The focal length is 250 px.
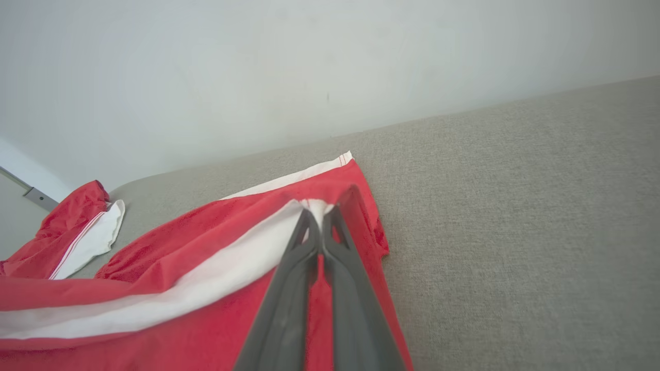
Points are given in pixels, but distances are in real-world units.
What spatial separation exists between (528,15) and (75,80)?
0.895 m

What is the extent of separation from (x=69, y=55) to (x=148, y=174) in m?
0.335

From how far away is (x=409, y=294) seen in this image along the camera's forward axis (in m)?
0.176

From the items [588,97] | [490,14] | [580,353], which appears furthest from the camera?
[490,14]

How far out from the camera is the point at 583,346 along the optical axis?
127 mm

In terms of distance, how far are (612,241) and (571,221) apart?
2.5cm

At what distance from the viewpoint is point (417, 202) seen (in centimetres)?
22.6

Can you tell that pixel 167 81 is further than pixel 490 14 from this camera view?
Yes

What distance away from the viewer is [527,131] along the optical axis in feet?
0.810

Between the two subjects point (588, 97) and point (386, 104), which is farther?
point (386, 104)

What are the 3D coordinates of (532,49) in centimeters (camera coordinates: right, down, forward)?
(29.2, -22.6, 35.2)

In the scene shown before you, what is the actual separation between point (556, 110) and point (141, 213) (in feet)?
1.912

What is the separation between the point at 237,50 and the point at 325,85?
0.166 meters

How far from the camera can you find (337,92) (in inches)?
18.07

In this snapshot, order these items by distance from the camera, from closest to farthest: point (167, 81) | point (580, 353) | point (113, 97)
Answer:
point (580, 353) < point (167, 81) < point (113, 97)

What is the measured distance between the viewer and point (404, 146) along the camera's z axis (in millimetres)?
295

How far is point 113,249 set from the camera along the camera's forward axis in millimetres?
353

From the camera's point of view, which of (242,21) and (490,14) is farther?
(242,21)

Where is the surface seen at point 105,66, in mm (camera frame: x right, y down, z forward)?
(-481, -297, 515)

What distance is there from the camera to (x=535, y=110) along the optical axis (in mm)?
268

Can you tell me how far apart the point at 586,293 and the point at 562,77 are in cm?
38.9

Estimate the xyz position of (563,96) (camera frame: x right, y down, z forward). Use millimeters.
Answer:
(260, -122, 272)

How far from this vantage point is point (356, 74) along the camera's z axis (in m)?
0.431
